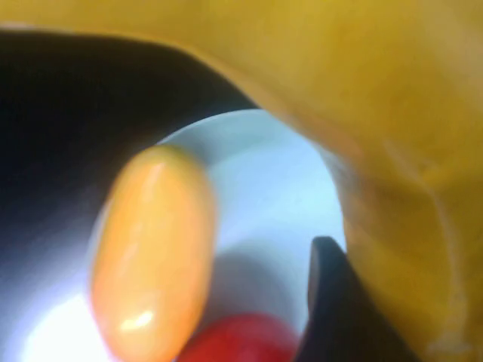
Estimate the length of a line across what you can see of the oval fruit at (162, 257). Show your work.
Physical size ≈ 5.7 cm
Edge pixels: (97, 247), (212, 265)
Apparent size = sqrt((212 - 97)^2 + (265 - 247)^2) = 116 px
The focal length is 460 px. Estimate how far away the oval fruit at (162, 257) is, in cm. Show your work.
Depth = focal length * physical size / apparent size = 460 * 5.7 / 116 = 22.6 cm
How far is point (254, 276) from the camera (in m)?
0.279
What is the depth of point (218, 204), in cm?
26.5
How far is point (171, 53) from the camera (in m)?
0.243
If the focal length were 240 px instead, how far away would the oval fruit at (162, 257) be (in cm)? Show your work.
Depth = focal length * physical size / apparent size = 240 * 5.7 / 116 = 11.8 cm
